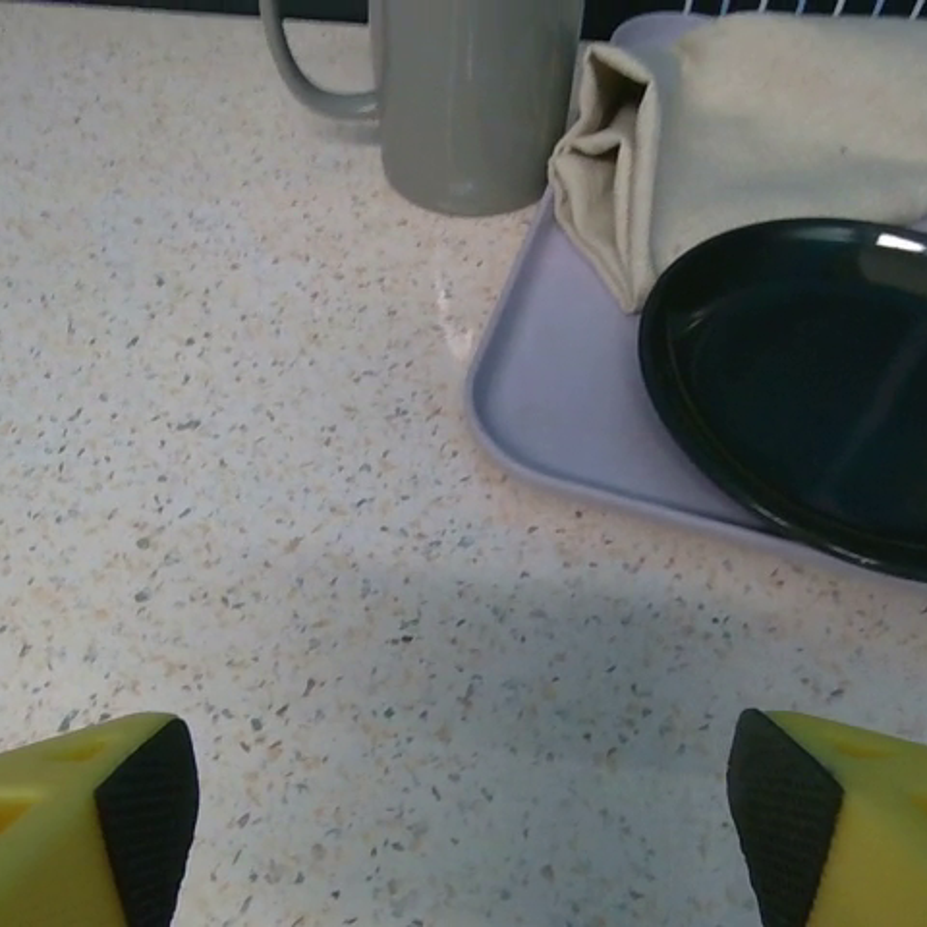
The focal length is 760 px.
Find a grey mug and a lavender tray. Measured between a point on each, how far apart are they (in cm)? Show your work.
Grey mug: pixel (458, 89), depth ~ 26.6 cm
Lavender tray: pixel (551, 387), depth ~ 24.9 cm
Offset across the image ~ 11.2 cm
Depth offset = 26.6 - 24.9 = 1.7 cm
Distance = sqrt(offset across the image**2 + depth offset**2) = sqrt(11.2**2 + 1.7**2) = 11.3 cm
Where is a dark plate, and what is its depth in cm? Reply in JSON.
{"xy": [871, 396], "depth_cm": 23.2}
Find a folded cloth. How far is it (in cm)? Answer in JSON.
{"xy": [796, 116], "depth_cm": 30.4}
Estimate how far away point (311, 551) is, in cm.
21.7
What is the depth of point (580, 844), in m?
0.172
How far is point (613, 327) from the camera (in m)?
0.265
